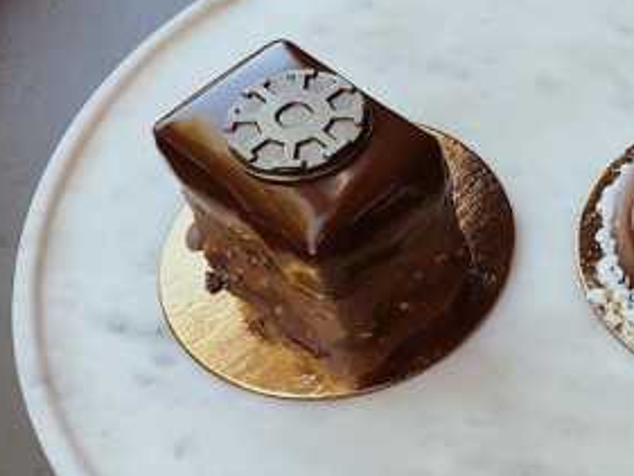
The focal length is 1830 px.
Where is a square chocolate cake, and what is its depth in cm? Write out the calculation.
Pixel: (317, 208)
Endpoints: (213, 82), (416, 344)
Apparent size = √((416 - 213)² + (344 - 82)²) = 331 px
Physical size ≈ 7.6 cm
Depth = focal length × physical size / apparent size = 1830 × 7.6 / 331 = 42.0 cm
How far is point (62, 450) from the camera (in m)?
0.44
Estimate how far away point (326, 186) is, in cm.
41.0
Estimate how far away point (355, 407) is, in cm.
44.9
